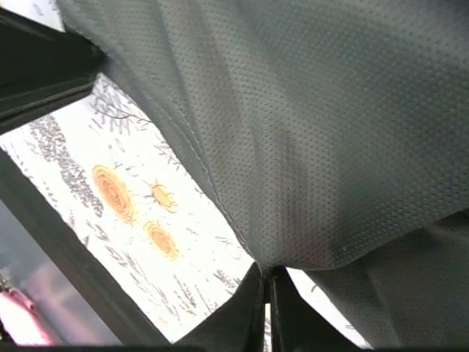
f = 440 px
How far to the side of the end effector does the cloth located at x=384, y=85 lie, in meters?
Answer:
0.024 m right.
What's the distance to the cloth located at x=384, y=85 from the camera position, in meters?
Answer:
About 0.087 m.
